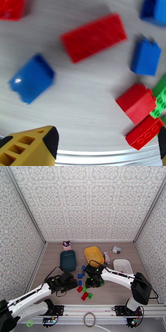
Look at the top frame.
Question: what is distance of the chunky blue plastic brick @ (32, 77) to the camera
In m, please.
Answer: 0.113m.

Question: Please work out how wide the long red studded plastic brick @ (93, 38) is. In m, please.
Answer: 0.031m.

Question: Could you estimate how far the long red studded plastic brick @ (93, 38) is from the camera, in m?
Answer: 0.133m.

